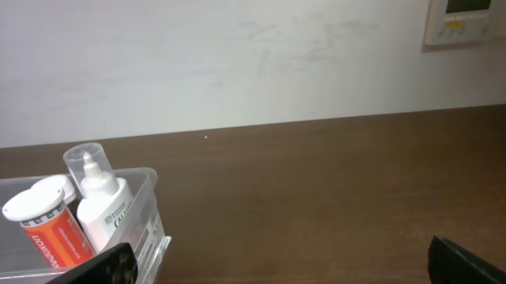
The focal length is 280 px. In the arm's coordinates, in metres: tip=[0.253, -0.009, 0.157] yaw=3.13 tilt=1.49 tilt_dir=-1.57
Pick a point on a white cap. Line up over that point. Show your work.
White cap: at (33, 203)
Spot straight below the gripper: below the image
Gap right in the image ≈ -0.169 m
Gap up in the image ≈ 0.085 m
Image right, in the arm's axes = (cos(yaw), sin(yaw)) = (cos(3.13), sin(3.13)) = (-1.000, 0.012)
Image up, in the arm's axes = (-sin(yaw), cos(yaw)) = (-0.012, -1.000)
Move = gap right · image right + gap up · image up = -0.169 · (-1.000, 0.012) + 0.085 · (-0.012, -1.000) = (0.168, -0.087) m
New position = tip + move = (0.253, -0.009) + (0.168, -0.087) = (0.421, -0.096) m
Length of the move = √(0.168² + (-0.087)²) = 0.189 m
Lined up before the move (within 0.02 m)? 0.189 ≥ 0.02, so no
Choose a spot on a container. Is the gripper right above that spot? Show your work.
Container: at (16, 280)
Spot straight below the gripper: below the image
Gap right in the image ≈ -0.185 m
Gap up in the image ≈ 0.059 m
Image right, in the arm's axes = (cos(yaw), sin(yaw)) = (cos(3.13), sin(3.13)) = (-1.000, 0.012)
Image up, in the arm's axes = (-sin(yaw), cos(yaw)) = (-0.012, -1.000)
Move = gap right · image right + gap up · image up = -0.185 · (-1.000, 0.012) + 0.059 · (-0.012, -1.000) = (0.184, -0.061) m
New position = tip + move = (0.253, -0.009) + (0.184, -0.061) = (0.437, -0.070) m
Length of the move = √(0.184² + (-0.061)²) = 0.194 m
Lined up (within 0.02 m)? 0.194 ≥ 0.02, so no
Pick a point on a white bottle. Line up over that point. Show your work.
White bottle: at (104, 206)
Spot straight below the gripper: below the image
Gap right in the image ≈ -0.152 m
Gap up in the image ≈ 0.124 m
Image right, in the arm's axes = (cos(yaw), sin(yaw)) = (cos(3.13), sin(3.13)) = (-1.000, 0.012)
Image up, in the arm's axes = (-sin(yaw), cos(yaw)) = (-0.012, -1.000)
Move = gap right · image right + gap up · image up = -0.152 · (-1.000, 0.012) + 0.124 · (-0.012, -1.000) = (0.151, -0.126) m
New position = tip + move = (0.253, -0.009) + (0.151, -0.126) = (0.404, -0.135) m
Length of the move = √(0.151² + (-0.126)²) = 0.197 m
Lined up before the move (within 0.02 m)? 0.197 ≥ 0.02, so no
